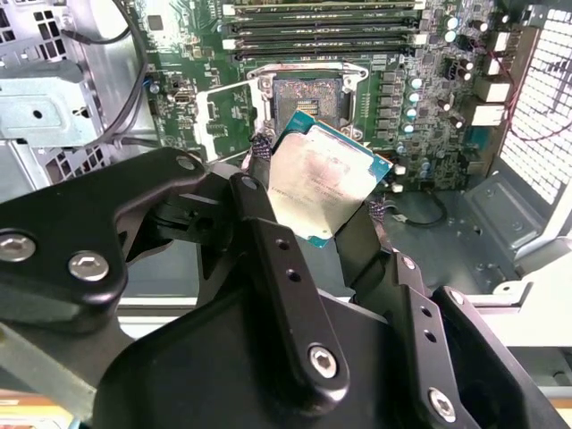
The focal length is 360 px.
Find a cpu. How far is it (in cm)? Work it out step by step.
Position in the image: (323, 183)
Endpoints: (272, 155), (358, 207)
Apparent size = sqrt((358 - 272)^2 + (207 - 155)^2) = 100 px
Real size ≈ 4.1 cm
Depth = focal length * real size / apparent size = 360 * 4.1 / 100 = 14.8 cm
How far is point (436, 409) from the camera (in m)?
0.07
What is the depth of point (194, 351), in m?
0.06
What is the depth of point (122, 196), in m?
0.08
